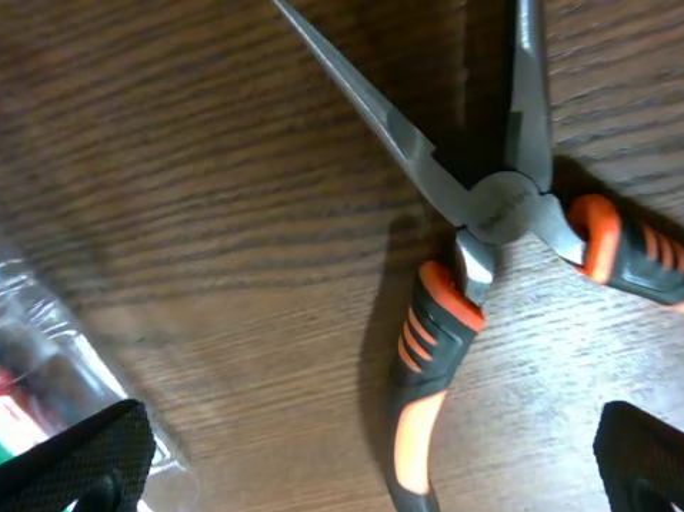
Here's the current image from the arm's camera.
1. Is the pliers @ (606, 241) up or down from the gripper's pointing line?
up
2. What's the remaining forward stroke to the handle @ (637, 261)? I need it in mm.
16 mm
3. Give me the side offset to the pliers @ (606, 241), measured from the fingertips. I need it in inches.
right by 1.9 in
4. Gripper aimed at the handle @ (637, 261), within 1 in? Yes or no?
no
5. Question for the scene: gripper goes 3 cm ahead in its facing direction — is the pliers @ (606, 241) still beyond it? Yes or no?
no
